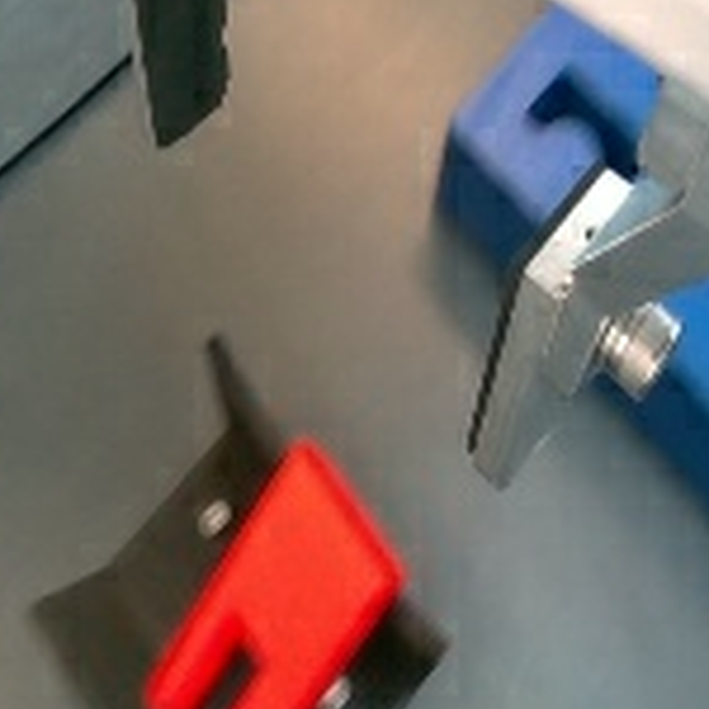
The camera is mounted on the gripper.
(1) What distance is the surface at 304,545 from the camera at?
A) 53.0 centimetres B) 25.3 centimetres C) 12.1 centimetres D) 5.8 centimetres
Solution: B)
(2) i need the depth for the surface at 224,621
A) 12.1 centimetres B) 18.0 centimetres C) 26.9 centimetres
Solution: C)
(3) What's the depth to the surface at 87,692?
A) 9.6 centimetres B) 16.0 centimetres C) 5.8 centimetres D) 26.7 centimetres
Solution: D)
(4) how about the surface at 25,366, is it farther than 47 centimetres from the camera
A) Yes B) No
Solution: B)
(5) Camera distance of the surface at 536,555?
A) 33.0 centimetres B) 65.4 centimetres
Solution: A)
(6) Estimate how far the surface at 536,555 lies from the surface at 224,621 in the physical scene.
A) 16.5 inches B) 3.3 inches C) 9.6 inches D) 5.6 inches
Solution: D)
